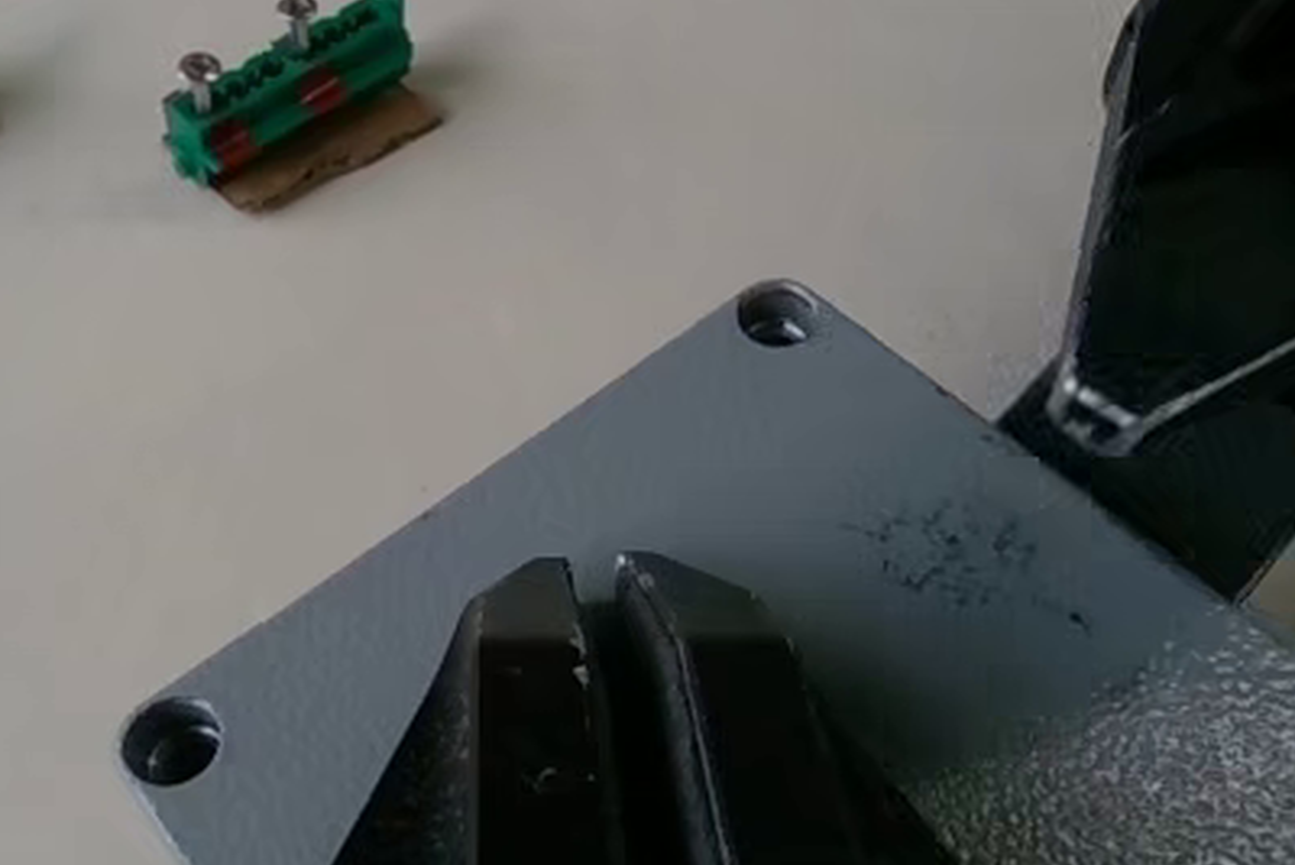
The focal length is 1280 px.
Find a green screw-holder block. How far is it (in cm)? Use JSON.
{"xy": [286, 89], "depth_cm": 20.6}
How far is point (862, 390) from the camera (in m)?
0.12
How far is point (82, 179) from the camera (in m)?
0.21
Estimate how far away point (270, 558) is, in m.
0.17
